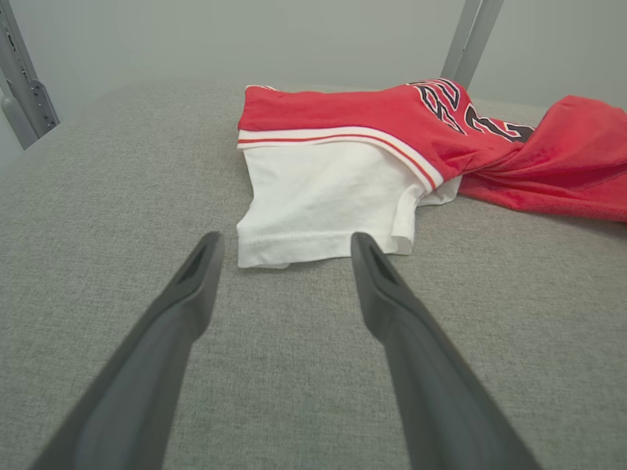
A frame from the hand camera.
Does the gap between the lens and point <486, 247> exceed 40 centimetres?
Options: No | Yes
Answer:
No
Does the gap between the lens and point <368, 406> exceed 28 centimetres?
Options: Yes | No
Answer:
No
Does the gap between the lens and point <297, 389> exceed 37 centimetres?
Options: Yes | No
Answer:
No
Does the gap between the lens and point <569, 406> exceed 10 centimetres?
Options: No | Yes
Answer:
Yes
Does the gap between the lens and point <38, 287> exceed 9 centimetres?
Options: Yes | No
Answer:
Yes
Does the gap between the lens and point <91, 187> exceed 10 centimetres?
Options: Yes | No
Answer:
Yes
